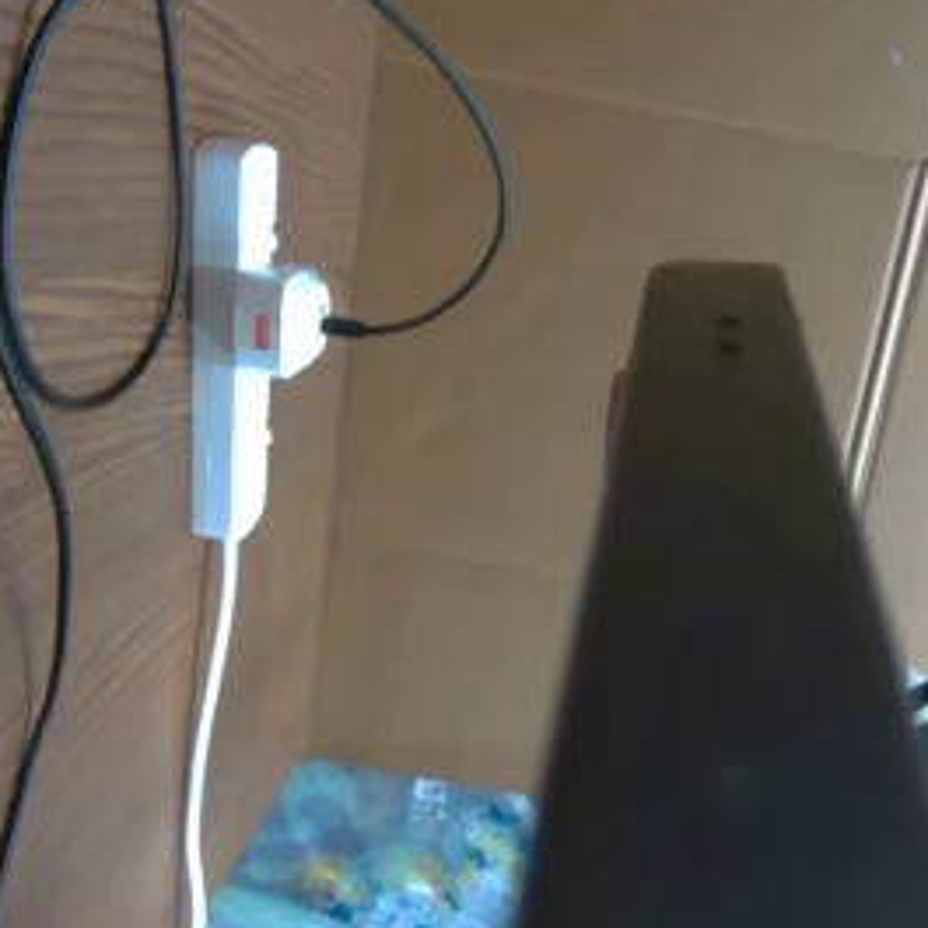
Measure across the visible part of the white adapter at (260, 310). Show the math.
True span: about 20.1 cm
Endpoints: (260, 145), (260, 516)
Span in pixels = 516 - 145 = 371 px
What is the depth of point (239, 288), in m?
0.557
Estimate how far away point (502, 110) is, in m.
0.892
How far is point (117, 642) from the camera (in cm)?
54.3
